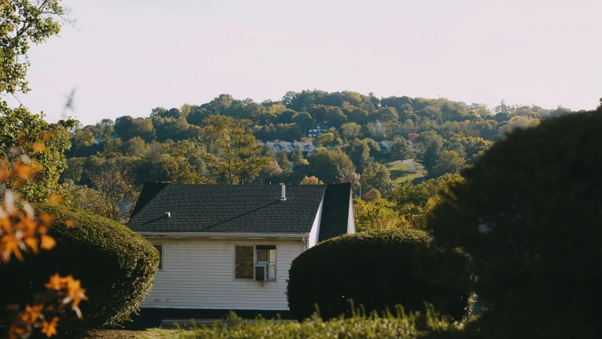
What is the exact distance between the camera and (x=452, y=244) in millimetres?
7448

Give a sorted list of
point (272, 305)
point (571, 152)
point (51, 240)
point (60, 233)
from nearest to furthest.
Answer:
1. point (51, 240)
2. point (571, 152)
3. point (60, 233)
4. point (272, 305)

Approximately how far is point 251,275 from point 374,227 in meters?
12.7

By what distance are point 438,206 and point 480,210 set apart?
34.9 inches

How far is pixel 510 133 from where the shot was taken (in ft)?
23.9

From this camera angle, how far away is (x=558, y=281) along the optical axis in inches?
241

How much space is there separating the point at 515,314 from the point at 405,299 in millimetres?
5100

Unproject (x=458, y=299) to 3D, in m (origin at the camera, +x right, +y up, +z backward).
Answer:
(2.91, -2.41, -11.26)

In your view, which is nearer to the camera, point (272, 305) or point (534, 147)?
point (534, 147)

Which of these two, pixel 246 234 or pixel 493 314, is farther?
pixel 246 234

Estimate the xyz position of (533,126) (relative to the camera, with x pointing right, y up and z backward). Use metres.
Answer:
(2.76, 0.51, -7.18)

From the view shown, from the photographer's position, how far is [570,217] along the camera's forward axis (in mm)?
6052

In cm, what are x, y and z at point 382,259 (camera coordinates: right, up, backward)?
(154, -171, -1158)

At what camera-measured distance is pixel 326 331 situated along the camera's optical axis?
6587 mm

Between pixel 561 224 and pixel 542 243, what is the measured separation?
0.28 meters

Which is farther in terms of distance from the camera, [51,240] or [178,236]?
[178,236]

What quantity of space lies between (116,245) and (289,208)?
965 cm

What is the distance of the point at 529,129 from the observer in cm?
709

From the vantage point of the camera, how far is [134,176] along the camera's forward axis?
2646 inches

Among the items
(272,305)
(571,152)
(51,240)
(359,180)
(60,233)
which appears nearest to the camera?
(51,240)

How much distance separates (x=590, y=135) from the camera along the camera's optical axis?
21.0 feet

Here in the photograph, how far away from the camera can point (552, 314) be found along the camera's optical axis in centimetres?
616

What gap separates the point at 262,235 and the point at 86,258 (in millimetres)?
8160
